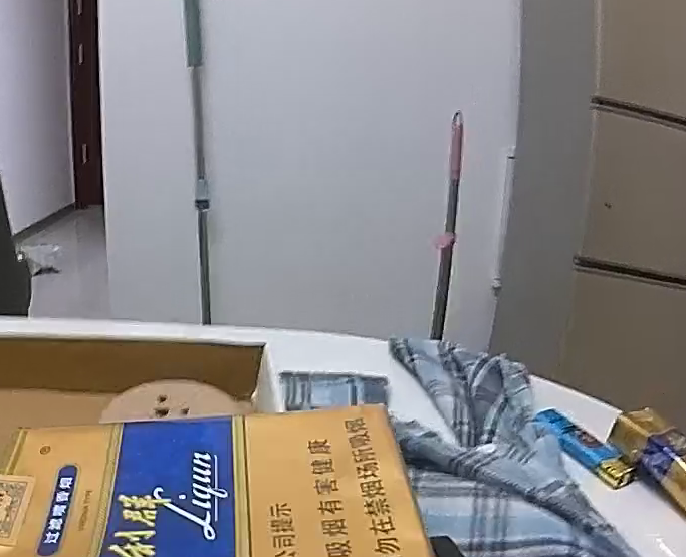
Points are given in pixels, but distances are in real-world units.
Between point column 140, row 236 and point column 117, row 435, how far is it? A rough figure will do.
~5 ft
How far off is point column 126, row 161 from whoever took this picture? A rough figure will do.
~5 ft
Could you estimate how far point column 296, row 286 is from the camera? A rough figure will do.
~5 ft
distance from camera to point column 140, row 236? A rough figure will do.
~5 ft
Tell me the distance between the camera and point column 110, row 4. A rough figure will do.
~4 ft
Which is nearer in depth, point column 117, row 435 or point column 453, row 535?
point column 117, row 435
